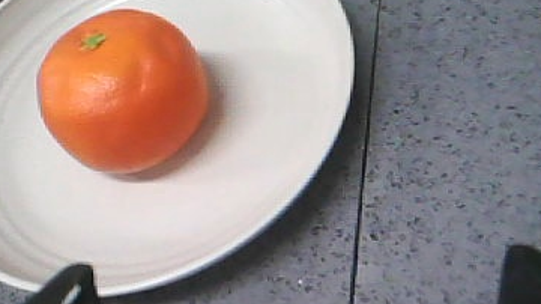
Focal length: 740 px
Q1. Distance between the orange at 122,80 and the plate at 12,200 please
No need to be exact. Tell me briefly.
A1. ~8 cm

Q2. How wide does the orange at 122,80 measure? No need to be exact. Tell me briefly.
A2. Something like 7 cm.

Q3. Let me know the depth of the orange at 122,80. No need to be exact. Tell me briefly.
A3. Looks like 30 cm.

